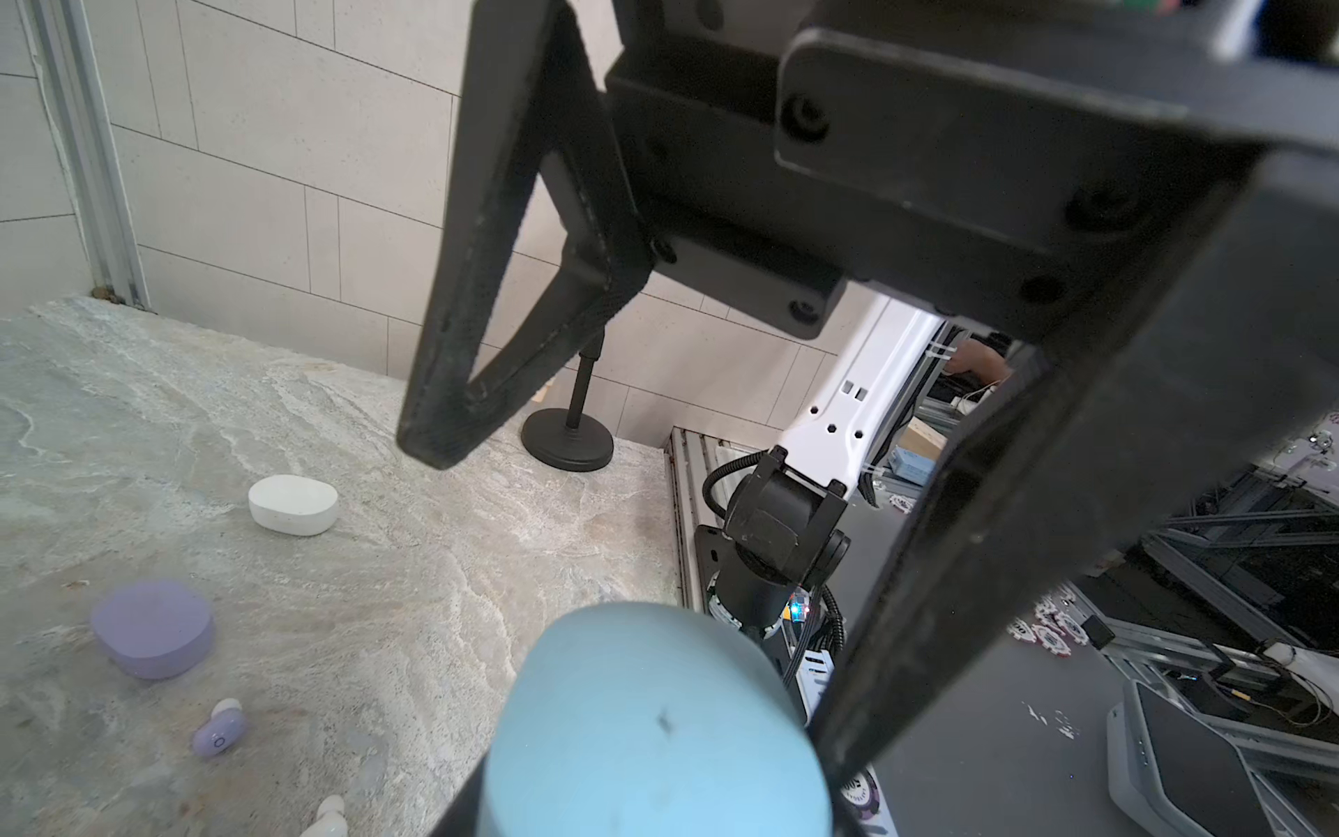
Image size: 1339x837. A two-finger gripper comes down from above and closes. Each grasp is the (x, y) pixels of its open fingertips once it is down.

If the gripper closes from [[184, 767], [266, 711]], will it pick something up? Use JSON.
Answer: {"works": true}

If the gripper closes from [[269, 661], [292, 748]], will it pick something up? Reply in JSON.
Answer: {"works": false, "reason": "misses"}

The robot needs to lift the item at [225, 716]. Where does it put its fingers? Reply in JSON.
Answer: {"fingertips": [[225, 673], [228, 791]]}

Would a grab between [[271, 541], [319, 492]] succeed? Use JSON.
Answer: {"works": true}

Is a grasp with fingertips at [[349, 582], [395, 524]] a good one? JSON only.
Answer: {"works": false, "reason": "misses"}

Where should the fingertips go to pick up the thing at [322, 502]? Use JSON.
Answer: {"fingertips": [[237, 520], [349, 514]]}

